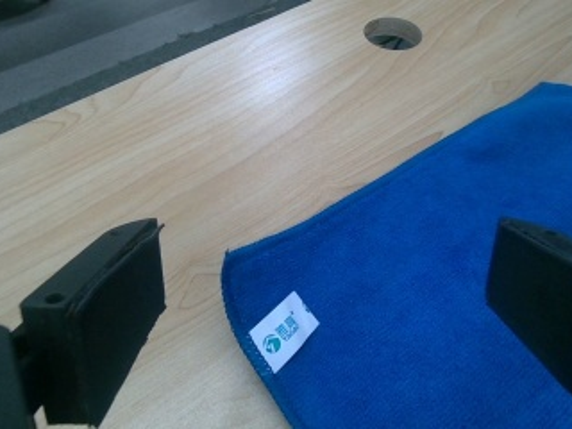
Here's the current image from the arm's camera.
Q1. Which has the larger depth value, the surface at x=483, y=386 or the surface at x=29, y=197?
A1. the surface at x=29, y=197

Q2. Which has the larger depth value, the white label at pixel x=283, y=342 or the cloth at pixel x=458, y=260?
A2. the cloth

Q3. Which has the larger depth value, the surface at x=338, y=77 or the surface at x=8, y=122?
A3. the surface at x=8, y=122

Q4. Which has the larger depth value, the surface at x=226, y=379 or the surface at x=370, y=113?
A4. the surface at x=370, y=113

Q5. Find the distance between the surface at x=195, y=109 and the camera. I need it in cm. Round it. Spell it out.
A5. twenty-eight centimetres

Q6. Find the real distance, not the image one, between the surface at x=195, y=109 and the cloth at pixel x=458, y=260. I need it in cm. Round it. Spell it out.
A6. twenty centimetres

